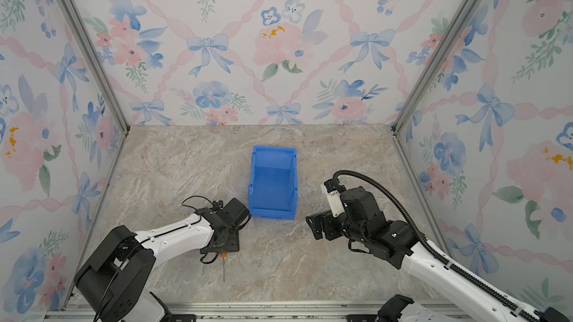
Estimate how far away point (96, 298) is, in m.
0.440
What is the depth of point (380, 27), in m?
0.924
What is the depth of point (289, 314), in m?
0.791
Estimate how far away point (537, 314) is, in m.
0.416
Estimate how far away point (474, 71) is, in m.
0.847
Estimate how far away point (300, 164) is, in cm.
110.9
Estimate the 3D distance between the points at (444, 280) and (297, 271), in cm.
43.8
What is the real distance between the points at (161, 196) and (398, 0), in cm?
99.5
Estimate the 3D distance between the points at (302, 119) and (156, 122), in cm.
64.1
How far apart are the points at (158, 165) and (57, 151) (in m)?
0.354
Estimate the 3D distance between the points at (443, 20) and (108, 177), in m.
1.298
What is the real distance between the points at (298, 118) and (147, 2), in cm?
70.7
